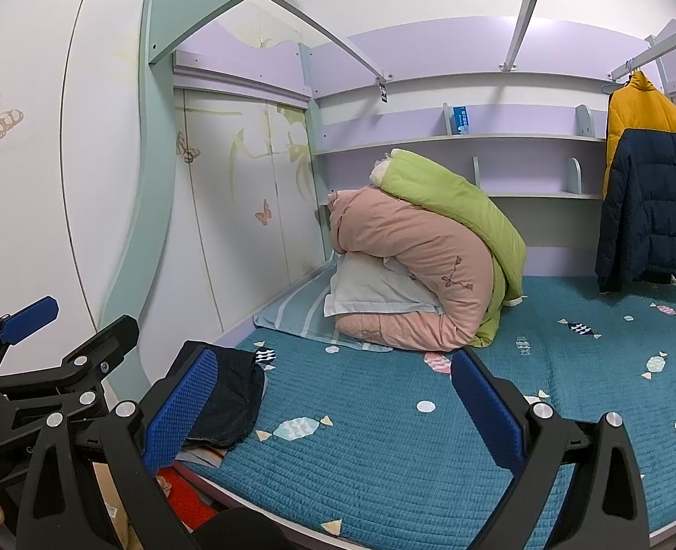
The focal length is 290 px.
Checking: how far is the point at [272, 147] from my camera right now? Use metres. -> 1.026
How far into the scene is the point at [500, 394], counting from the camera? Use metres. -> 0.079
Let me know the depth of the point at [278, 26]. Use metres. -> 0.945
